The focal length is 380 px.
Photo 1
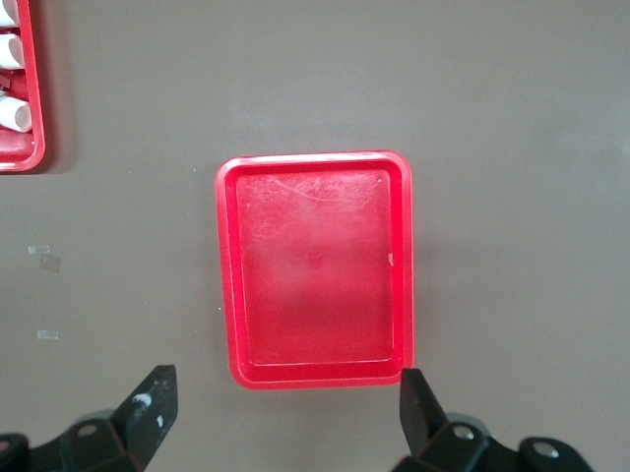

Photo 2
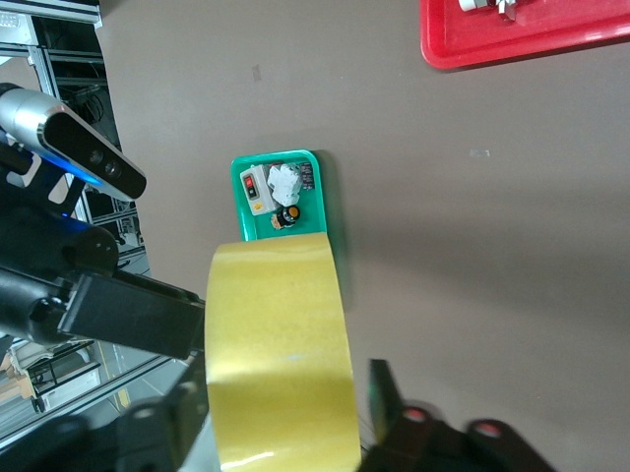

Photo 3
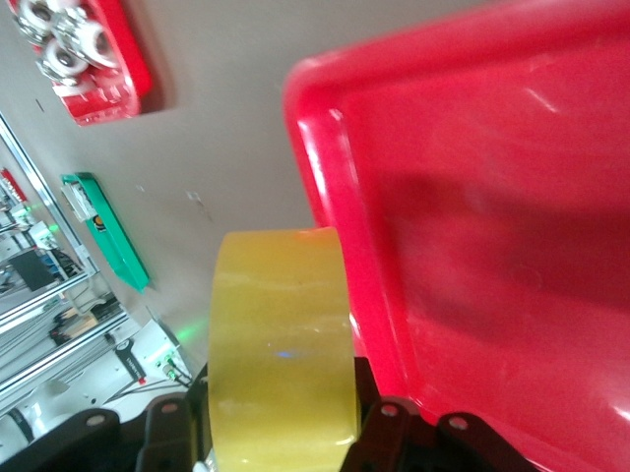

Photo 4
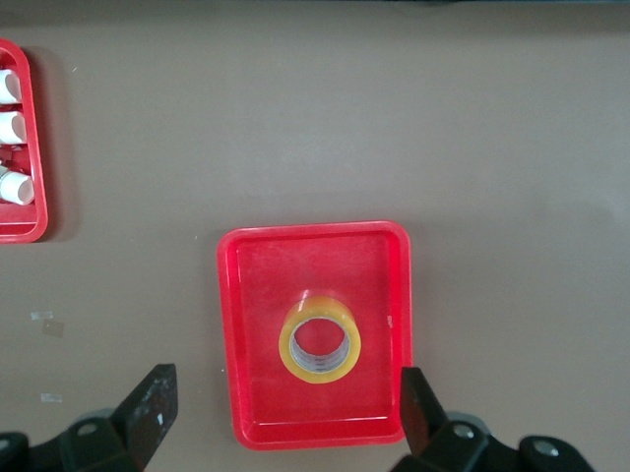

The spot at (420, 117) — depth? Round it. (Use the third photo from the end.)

0.59 m.

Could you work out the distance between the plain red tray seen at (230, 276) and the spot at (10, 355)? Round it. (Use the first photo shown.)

0.37 m.

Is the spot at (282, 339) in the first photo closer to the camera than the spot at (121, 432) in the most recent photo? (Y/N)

N.

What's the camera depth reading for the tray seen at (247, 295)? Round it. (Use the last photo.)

0.56 m.

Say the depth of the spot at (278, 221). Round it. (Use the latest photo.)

0.55 m.

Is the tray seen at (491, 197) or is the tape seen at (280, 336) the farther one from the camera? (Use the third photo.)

The tray.

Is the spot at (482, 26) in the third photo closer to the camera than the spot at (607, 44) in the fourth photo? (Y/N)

Y.

